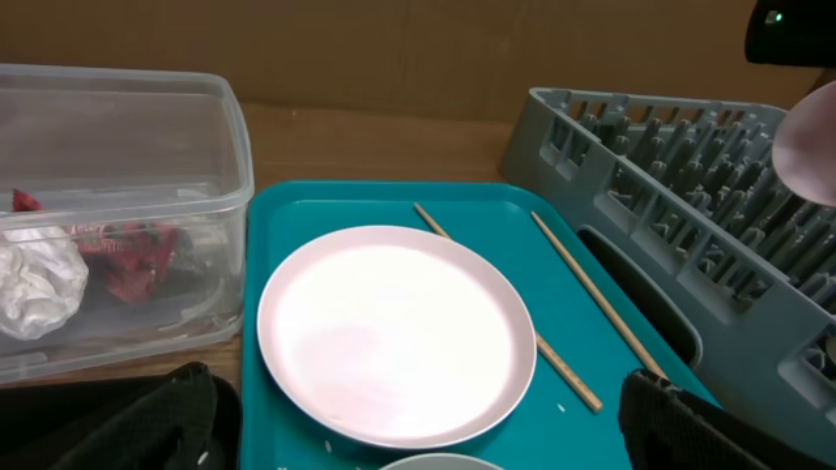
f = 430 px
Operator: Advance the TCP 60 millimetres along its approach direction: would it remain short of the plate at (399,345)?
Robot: yes
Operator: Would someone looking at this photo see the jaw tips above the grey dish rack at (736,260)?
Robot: no
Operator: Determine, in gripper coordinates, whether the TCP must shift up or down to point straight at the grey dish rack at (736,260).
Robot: down
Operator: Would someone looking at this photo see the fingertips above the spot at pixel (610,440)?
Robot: yes
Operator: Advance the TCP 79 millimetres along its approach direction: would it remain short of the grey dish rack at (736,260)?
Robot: yes
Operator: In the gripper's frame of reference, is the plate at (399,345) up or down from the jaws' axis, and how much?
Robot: down: 120 millimetres
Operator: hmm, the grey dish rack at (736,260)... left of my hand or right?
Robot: right
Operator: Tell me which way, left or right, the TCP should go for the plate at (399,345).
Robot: left
